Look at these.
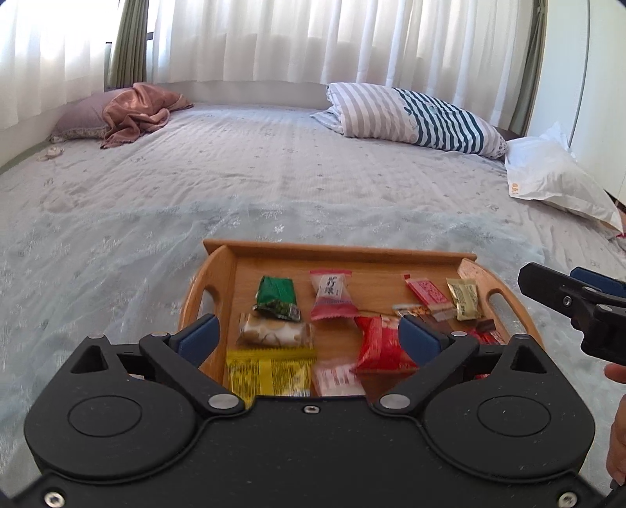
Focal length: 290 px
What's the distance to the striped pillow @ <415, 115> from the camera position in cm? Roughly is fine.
107cm
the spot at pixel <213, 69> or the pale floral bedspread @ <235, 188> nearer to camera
the pale floral bedspread @ <235, 188>
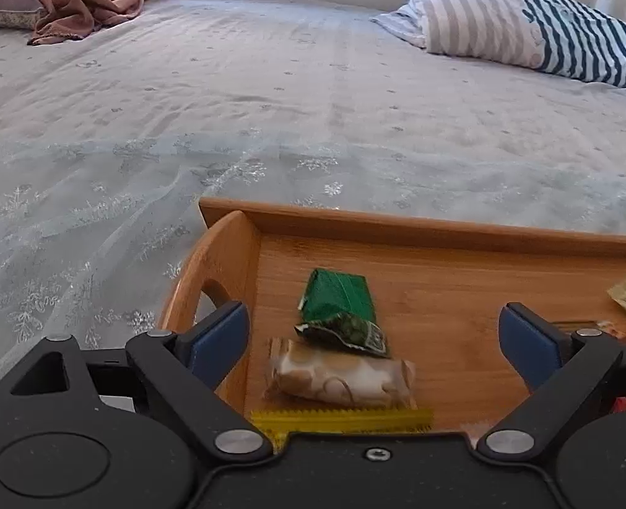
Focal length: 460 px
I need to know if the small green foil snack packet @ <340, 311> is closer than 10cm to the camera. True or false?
false
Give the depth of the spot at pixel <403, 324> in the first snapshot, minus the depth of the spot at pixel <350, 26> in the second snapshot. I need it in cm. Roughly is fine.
-92cm
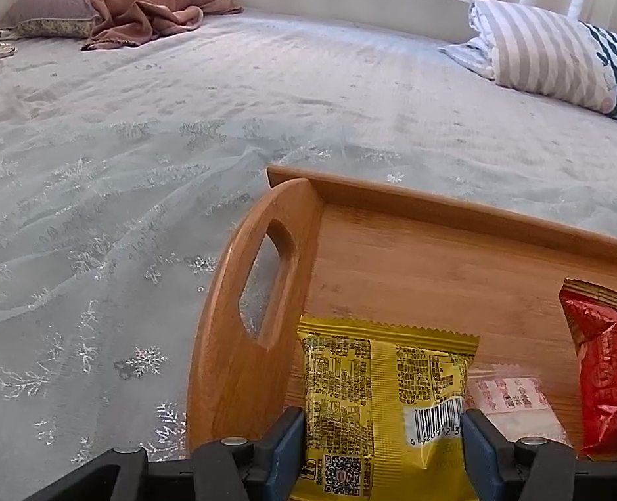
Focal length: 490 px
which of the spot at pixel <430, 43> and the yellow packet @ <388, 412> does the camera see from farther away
the spot at pixel <430, 43>
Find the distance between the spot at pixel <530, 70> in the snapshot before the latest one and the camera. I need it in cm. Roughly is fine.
97cm
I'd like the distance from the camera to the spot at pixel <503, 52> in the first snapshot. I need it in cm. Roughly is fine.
119cm
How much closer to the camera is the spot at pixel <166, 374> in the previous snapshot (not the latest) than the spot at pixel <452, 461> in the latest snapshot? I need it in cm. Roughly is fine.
5cm
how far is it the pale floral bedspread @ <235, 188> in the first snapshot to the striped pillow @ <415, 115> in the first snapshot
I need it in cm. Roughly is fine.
91cm
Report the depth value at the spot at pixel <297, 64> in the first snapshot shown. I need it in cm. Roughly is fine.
130cm
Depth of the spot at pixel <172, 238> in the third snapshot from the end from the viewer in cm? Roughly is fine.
34cm
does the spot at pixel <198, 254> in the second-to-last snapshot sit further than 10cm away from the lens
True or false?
true
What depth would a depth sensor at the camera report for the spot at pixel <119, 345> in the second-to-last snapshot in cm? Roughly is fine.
22cm
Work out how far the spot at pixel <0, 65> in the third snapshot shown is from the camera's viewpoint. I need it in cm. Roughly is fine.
70cm
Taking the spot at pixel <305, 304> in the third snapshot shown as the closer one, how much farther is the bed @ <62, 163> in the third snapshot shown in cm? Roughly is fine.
11cm
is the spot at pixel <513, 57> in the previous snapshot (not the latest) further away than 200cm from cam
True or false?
false
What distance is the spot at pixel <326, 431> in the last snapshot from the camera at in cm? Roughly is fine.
15cm
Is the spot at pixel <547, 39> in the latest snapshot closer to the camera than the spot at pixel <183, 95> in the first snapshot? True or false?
true
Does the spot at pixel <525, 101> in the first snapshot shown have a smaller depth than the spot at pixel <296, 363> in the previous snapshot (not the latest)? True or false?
false
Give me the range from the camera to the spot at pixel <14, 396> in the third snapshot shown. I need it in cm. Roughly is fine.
16cm
